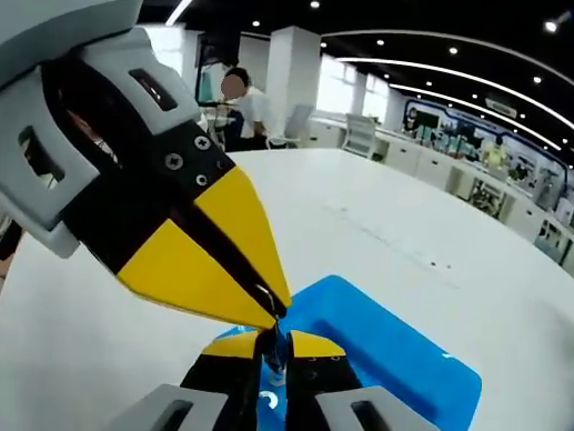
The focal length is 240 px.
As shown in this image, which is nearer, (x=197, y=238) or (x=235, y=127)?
(x=197, y=238)

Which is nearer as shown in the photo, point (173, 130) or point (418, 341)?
point (173, 130)

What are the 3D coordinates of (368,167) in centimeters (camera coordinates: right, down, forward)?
(29.9, -17.6, 81.7)

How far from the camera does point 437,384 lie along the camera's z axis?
12.1 cm

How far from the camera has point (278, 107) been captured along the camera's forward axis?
343.1 centimetres

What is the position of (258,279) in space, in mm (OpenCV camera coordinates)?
(-8, 19, 68)

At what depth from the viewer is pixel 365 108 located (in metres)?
4.892

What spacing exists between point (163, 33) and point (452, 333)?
188.89 inches

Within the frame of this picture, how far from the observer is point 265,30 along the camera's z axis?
10.645 feet

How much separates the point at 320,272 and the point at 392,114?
5.946m

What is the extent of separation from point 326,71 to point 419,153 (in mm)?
3292

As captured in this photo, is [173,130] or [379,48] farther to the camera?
[379,48]

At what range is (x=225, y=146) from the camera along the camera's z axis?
2178 mm

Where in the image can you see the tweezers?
[272,370]

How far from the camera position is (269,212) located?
1.305 feet

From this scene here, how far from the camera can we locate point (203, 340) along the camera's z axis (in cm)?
17.2

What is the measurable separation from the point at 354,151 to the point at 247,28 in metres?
3.035

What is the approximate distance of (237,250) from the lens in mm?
65
